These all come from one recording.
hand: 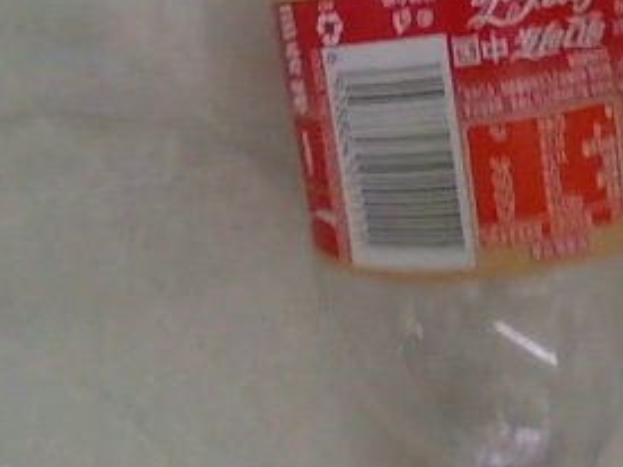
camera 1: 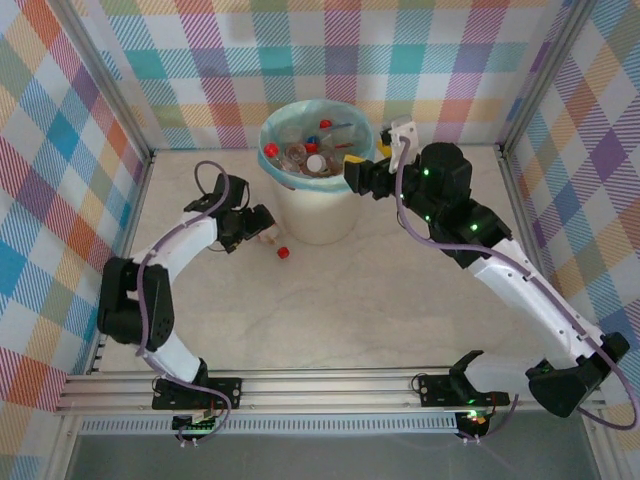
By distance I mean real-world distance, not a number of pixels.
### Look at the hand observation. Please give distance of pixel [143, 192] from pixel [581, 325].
Just about 82 millimeters.

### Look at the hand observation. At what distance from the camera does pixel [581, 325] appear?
136 millimeters from the camera.

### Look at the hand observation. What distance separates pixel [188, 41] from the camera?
I'd say 164 millimeters.

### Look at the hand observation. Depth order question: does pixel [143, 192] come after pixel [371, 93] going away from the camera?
Yes.

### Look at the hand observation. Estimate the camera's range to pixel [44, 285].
Maybe 166 millimeters.

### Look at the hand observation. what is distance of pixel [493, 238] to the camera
It's roughly 127 millimeters from the lens.

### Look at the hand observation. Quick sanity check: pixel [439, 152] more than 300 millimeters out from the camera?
No.

